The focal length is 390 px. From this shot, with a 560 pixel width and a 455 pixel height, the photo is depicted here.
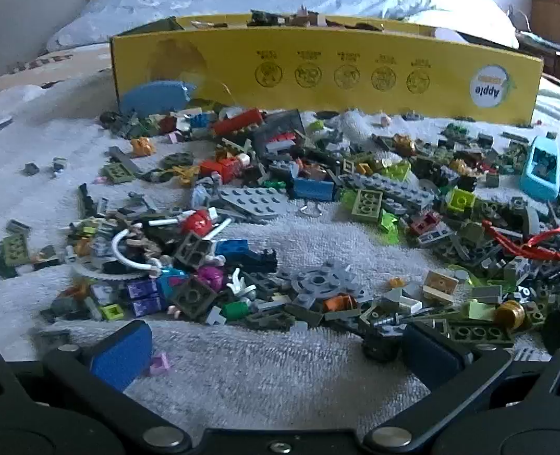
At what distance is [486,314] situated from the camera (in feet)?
0.525

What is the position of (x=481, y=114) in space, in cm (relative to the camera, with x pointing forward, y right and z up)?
(41.0, 24.3, 13.6)

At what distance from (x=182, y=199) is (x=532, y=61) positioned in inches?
16.91

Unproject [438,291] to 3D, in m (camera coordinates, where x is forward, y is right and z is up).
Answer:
(0.173, 0.076, -0.030)

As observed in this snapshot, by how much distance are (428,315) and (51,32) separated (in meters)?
2.603

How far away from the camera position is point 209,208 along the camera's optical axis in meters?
0.228

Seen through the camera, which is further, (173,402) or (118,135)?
(118,135)

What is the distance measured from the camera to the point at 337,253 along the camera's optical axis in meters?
0.203

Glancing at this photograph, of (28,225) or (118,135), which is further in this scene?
(118,135)

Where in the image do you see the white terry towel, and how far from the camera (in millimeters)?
(255,370), 143 millimeters

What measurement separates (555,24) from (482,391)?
241.8 cm

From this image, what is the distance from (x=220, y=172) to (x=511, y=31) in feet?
5.396

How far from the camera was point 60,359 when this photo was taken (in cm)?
8.3

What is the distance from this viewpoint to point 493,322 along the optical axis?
0.513 ft

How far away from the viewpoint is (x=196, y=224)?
0.206 m

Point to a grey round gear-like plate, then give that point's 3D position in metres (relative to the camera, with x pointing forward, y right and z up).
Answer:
[323, 284], at (0.176, 0.020, -0.026)

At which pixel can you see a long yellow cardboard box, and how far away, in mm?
[334, 74], 379 mm

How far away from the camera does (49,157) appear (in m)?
0.306

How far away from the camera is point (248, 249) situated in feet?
0.647

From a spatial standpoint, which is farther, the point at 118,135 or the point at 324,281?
the point at 118,135
